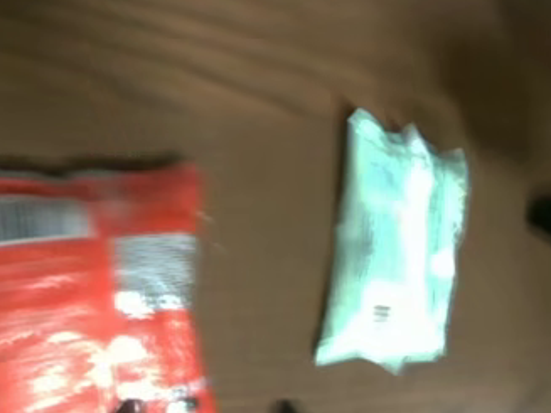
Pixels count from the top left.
<question>For a loop over y counting up from 0 in top-left-origin pixel coordinates, which is reached first, the pale green sachet at pixel (406,182) or the red packet at pixel (73,248)?
A. the red packet B. the pale green sachet</question>
<answer>B</answer>
<question>Taking horizontal pixel position as a number rising toward the right, does the red packet at pixel (73,248) score lower than the pale green sachet at pixel (406,182)?
A. no B. yes</question>
<answer>B</answer>
<question>Suppose I rotate this shot 90° counterclockwise to make it portrait. Will the red packet at pixel (73,248) sit higher or lower in the frame than the pale green sachet at pixel (406,182)?
A. lower B. higher</question>
<answer>A</answer>
